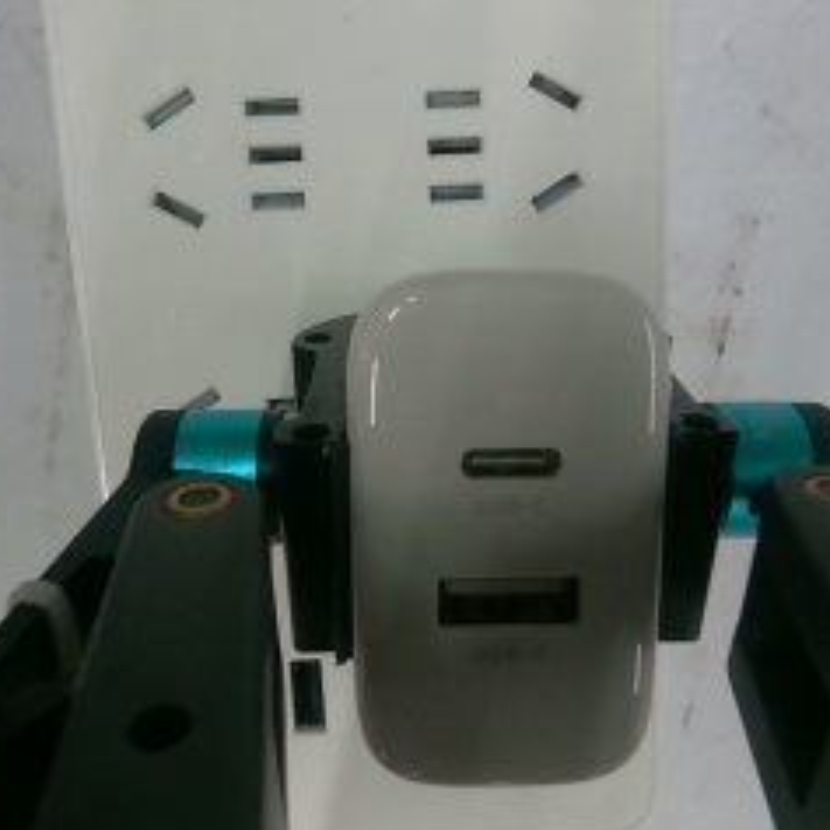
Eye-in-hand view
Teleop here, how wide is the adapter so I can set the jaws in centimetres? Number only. 3.4
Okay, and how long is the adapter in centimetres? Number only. 6.0
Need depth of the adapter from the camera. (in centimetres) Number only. 8.3
